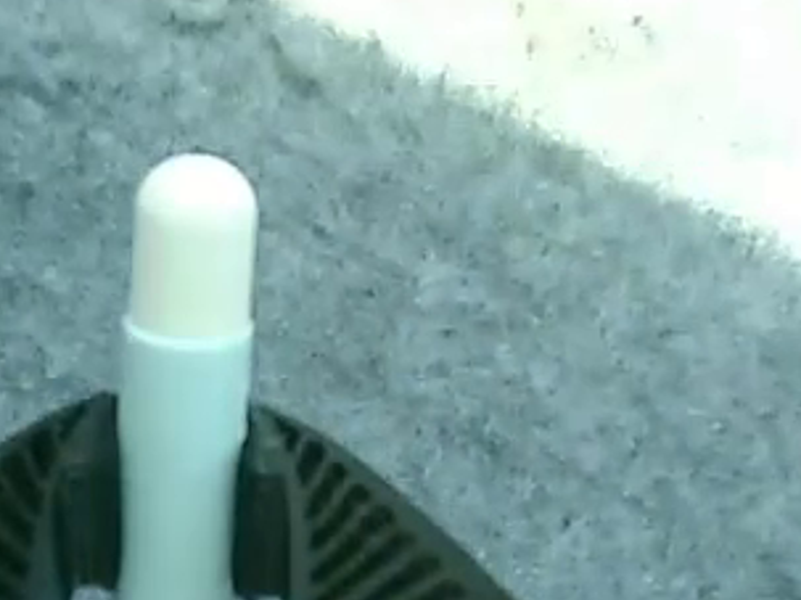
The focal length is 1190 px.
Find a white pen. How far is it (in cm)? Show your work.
Pixel: (183, 392)
Endpoints: (123, 495), (231, 503)
Span in the image = sqrt((231 - 123)**2 + (503 - 495)**2) = 108 px
Actual span ~ 1.2 cm
Depth = focal length * actual span / span in the image = 1190 * 1.2 / 108 = 13.2 cm
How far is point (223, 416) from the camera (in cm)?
12.5
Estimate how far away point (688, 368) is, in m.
0.22
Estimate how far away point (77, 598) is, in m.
0.21
